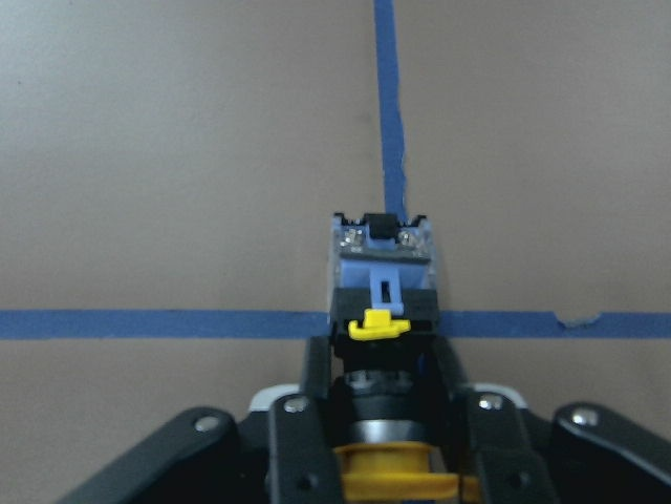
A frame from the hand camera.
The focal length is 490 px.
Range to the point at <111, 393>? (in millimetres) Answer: It's about 153 mm away.
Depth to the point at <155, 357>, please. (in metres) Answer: 0.16 m, roughly.
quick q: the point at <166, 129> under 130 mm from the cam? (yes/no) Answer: No.
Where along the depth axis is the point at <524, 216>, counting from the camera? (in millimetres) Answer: Looks like 194 mm.
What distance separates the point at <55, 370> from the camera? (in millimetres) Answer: Roughly 155 mm from the viewpoint.
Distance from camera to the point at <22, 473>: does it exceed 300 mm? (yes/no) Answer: No.
